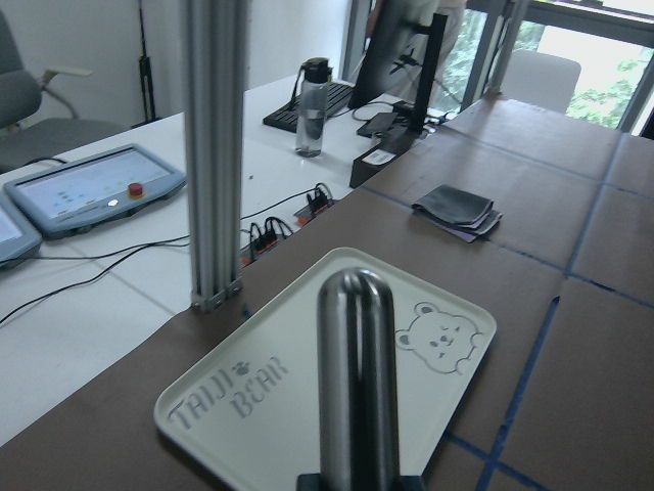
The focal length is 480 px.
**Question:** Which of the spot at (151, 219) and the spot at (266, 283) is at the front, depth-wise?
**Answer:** The spot at (266, 283)

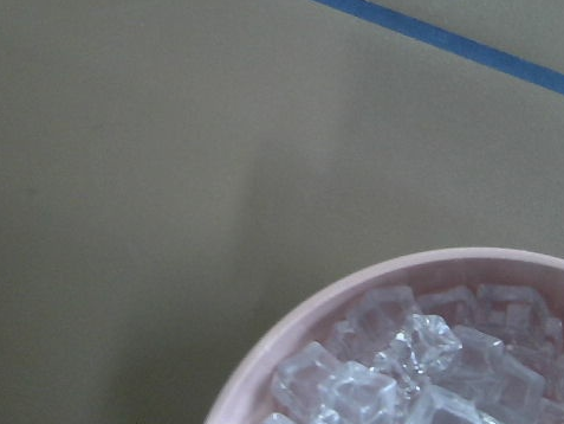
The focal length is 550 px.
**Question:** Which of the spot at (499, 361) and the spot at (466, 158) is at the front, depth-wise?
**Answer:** The spot at (499, 361)

